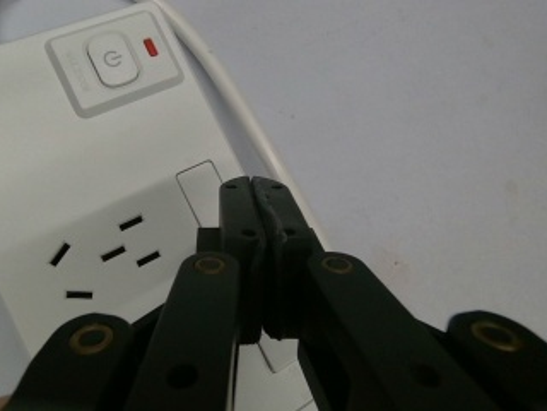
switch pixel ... (110, 62)
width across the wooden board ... Wooden board not visible.
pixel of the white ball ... No white ball visible.
